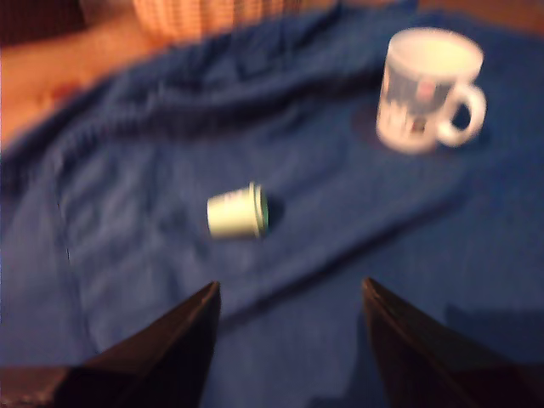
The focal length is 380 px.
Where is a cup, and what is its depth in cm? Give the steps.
Position in the image: (433, 64)
Endpoints: (425, 150), (444, 30)
Span in the image = sqrt((444 - 425)**2 + (150 - 30)**2) = 121 px
Real span ~ 11.4 cm
Depth = focal length * real span / span in the image = 380 * 11.4 / 121 = 35.8 cm
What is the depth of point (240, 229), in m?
0.298
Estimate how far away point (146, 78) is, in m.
0.381
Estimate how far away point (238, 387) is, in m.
0.231
